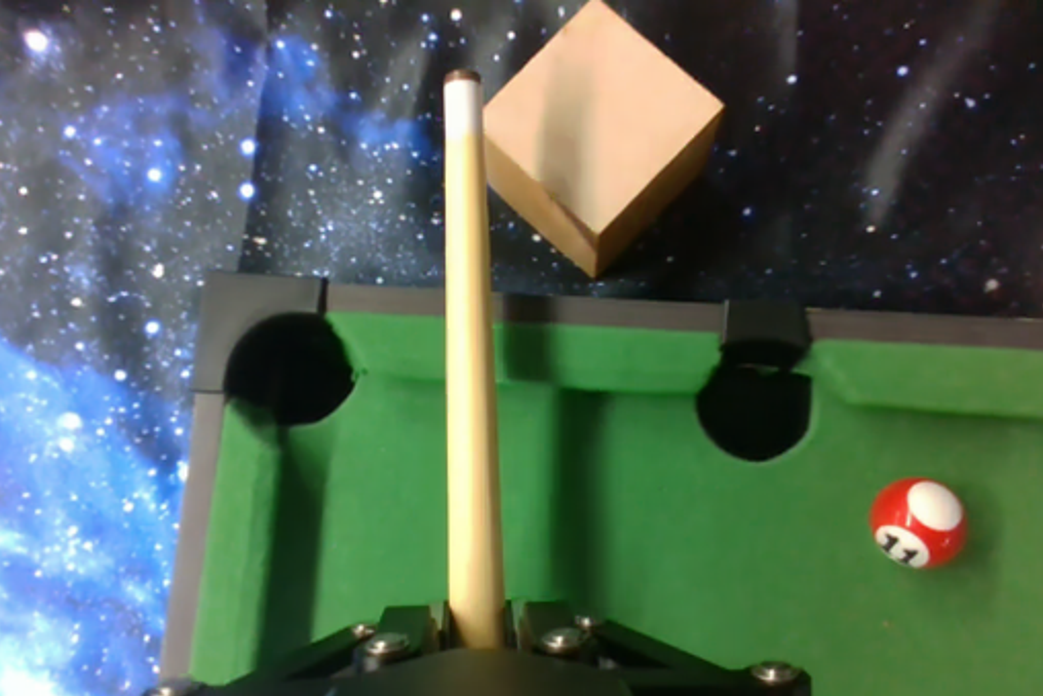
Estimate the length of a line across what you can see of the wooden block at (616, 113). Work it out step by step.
Real size ≈ 7.3 cm
Edge pixels: (520, 213), (669, 60)
Size in the image = √((669 - 520)² + (213 - 60)²) = 214 px
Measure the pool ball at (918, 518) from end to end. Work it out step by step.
Real size ≈ 2.4 cm
Edge pixels: (918, 479), (918, 567)
Size in the image = 567 - 479 = 88 px
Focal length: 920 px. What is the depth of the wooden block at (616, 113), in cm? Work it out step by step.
Depth = focal length · real size / size in the image = 920 · 7.3 / 214 = 31.4 cm
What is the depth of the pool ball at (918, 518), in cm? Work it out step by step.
Depth = focal length · real size / size in the image = 920 · 2.4 / 88 = 25.1 cm
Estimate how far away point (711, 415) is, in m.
0.288
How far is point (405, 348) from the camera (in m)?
0.277
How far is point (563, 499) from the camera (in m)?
0.282
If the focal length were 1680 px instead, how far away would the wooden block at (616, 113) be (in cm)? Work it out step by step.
Depth = focal length · real size / size in the image = 1680 · 7.3 / 214 = 57.3 cm
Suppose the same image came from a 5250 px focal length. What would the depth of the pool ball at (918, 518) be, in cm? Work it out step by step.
Depth = focal length · real size / size in the image = 5250 · 2.4 / 88 = 143.2 cm
